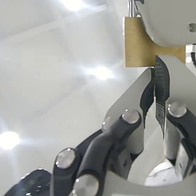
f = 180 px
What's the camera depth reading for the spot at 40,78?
4.18 m.
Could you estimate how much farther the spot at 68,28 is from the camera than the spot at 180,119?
4.13 m.
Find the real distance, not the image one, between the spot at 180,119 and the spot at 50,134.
4.61 m.
